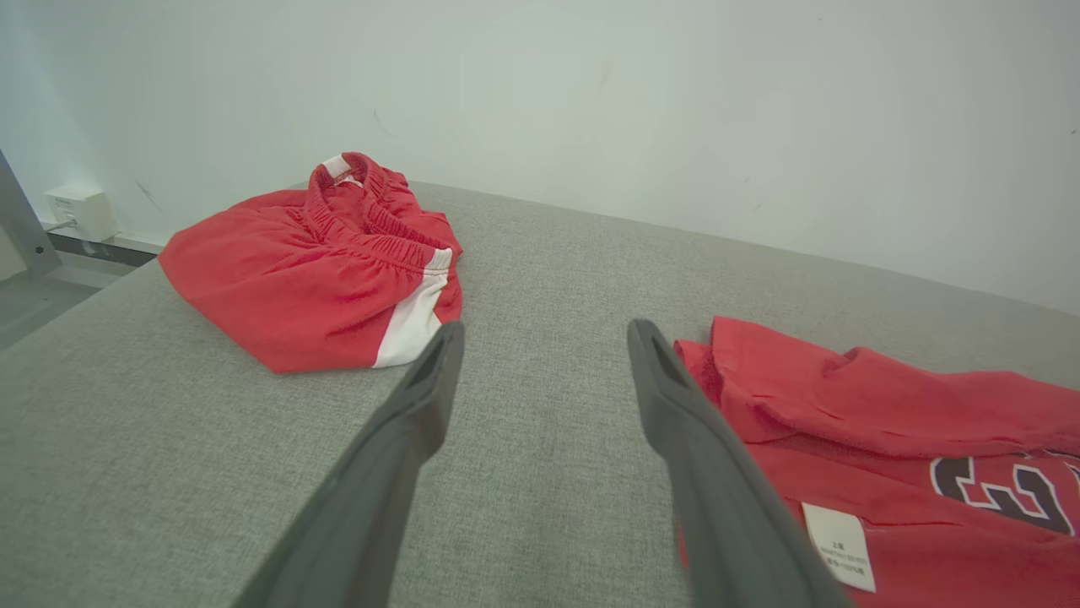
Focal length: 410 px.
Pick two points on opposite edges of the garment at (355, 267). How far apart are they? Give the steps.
True size ≈ 15.7 cm
Opposite edges: (223, 331), (448, 223)
Size in the image = √((448 - 223)² + (331 - 223)²) = 250 px
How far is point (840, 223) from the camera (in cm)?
59.5
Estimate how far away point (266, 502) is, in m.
0.167
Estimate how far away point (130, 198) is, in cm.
71.0
